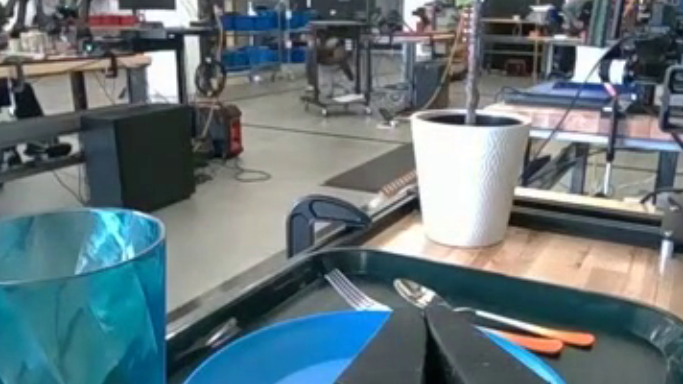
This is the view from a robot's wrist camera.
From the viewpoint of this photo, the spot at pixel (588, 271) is 0.6 metres away.
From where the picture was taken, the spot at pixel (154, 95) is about 4.7 metres away.
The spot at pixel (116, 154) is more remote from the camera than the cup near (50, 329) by 3.3 metres.
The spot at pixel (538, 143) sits 1.7 metres from the camera.
